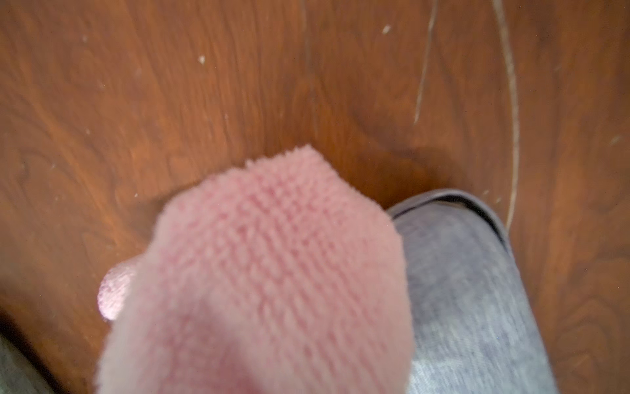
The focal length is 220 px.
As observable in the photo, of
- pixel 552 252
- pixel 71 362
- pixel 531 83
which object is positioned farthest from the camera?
pixel 71 362

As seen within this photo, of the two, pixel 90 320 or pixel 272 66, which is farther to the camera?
pixel 90 320

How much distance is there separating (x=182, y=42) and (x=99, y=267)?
13.4cm

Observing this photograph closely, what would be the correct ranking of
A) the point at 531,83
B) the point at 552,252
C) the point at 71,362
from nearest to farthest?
the point at 531,83
the point at 552,252
the point at 71,362

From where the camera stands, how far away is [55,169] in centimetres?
11.2

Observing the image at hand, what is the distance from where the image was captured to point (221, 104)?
0.090 metres

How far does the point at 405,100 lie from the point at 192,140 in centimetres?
8.9

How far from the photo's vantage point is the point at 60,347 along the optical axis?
6.82 inches

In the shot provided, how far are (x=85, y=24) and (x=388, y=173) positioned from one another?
0.131m

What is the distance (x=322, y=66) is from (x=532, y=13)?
0.219ft

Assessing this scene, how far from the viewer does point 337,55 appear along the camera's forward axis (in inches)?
3.10

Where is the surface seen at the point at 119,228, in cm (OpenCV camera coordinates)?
(-10.3, 1.7, 12.1)

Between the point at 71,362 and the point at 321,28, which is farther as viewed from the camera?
the point at 71,362

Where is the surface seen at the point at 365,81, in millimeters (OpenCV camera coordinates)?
(21, -39, 81)

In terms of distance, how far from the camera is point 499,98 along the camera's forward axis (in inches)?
3.08

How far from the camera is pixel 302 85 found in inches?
3.29

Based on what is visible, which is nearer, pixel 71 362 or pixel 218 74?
pixel 218 74

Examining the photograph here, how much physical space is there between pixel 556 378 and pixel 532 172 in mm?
123

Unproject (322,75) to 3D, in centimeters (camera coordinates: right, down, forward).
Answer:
(0.6, -4.1, 8.2)

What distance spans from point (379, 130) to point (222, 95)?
64 millimetres

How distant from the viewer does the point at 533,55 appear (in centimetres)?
7.3

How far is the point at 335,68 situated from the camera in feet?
0.264

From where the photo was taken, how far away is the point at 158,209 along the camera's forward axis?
0.371 ft
